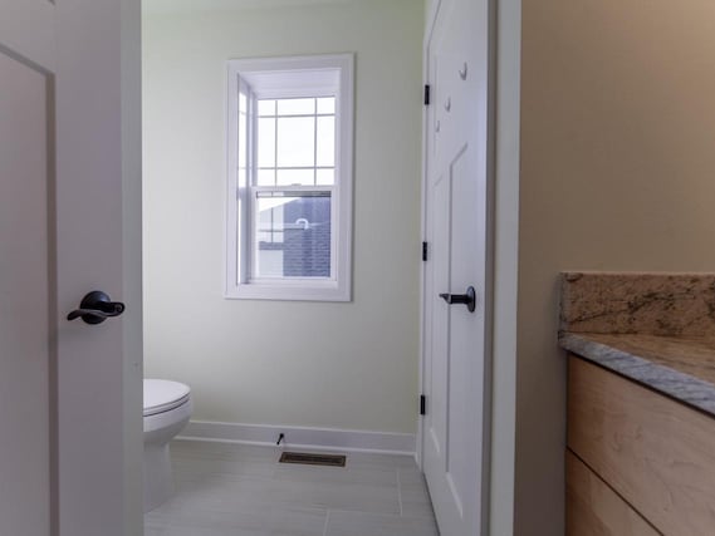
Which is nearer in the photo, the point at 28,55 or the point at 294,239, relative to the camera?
the point at 28,55

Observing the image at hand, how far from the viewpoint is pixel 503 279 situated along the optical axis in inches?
30.6

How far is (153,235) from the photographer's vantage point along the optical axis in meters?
2.07

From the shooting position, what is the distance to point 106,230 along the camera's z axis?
2.20 ft

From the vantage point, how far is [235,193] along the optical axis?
204cm

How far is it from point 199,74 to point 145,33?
15.7 inches

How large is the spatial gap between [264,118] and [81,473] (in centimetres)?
204

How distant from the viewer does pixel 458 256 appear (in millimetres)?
1161

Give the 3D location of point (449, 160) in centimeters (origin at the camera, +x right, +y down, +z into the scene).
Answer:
(32, -39, 129)

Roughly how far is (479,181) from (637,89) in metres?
0.33

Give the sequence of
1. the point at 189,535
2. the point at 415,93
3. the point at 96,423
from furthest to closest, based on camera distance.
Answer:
1. the point at 415,93
2. the point at 189,535
3. the point at 96,423

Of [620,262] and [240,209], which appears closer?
[620,262]

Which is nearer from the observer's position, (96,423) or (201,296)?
(96,423)

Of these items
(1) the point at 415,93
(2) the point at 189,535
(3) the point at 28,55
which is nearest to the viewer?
(3) the point at 28,55

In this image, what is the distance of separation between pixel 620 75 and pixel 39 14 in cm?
99

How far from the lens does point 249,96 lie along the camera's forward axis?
7.03 feet

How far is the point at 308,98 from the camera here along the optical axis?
2.15 m

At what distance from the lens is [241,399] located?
6.68 ft

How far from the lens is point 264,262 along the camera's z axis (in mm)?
2163

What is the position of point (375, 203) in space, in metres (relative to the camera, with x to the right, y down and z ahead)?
(0.09, -0.35, 1.98)

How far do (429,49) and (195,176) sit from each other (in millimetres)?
1429

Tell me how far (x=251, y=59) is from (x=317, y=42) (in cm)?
38

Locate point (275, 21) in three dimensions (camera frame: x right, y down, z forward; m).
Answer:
(-0.46, -1.38, 1.99)
